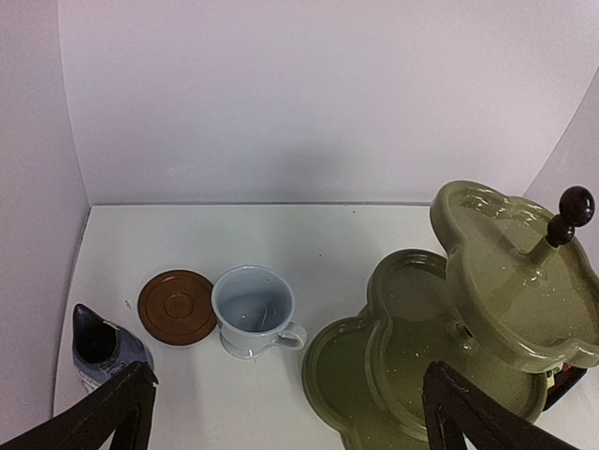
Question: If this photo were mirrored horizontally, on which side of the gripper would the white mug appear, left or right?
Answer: right

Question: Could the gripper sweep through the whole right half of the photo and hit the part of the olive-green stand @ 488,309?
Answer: yes

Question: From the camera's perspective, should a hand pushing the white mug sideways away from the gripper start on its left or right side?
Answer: right

